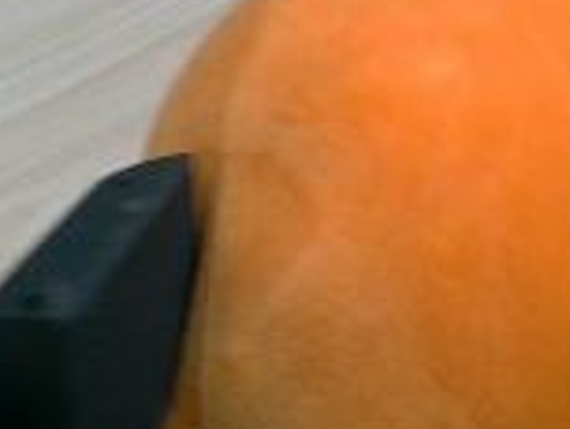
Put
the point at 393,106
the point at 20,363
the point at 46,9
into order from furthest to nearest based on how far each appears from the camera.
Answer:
the point at 46,9
the point at 393,106
the point at 20,363

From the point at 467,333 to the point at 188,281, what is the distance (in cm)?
3.0

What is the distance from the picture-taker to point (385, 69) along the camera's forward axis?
88 millimetres

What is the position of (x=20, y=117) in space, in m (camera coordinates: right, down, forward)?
(-0.072, -0.027, 0.233)

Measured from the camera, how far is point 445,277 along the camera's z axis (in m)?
0.081

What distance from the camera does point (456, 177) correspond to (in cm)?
8.3

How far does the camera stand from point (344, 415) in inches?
3.17

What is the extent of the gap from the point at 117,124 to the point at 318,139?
0.494ft

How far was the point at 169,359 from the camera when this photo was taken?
8.4 centimetres

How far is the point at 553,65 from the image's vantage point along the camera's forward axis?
0.088 metres

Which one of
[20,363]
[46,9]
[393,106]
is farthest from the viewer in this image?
[46,9]

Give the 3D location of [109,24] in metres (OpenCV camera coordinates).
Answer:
(-0.054, -0.060, 0.258)

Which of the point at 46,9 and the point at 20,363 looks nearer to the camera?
the point at 20,363

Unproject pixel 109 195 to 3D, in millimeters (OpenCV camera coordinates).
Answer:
(-17, -2, 86)

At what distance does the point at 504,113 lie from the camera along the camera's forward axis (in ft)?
0.279

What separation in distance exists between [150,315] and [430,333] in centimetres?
2.7

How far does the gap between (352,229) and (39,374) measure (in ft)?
0.109

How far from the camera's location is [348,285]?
8.3 centimetres

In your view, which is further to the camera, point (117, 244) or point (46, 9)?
point (46, 9)

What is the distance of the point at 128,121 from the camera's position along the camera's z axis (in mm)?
230

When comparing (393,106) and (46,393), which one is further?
(393,106)

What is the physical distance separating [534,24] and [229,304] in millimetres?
47
